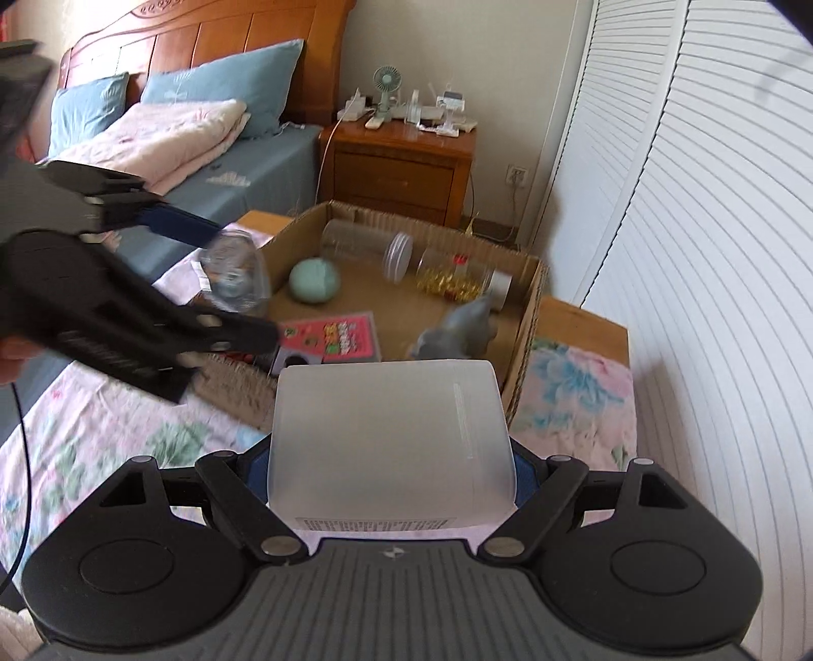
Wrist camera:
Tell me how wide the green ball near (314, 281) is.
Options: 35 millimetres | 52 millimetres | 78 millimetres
52 millimetres
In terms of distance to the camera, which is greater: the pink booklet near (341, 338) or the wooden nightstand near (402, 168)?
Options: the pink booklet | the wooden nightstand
the wooden nightstand
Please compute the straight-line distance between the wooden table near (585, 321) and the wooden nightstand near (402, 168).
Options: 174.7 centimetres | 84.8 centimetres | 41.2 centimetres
84.8 centimetres
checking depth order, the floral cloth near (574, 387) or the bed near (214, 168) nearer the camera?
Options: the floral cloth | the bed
the floral cloth
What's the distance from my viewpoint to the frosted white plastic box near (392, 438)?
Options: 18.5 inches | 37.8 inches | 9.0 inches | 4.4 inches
4.4 inches
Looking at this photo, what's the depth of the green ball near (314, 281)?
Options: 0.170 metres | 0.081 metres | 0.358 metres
0.358 metres
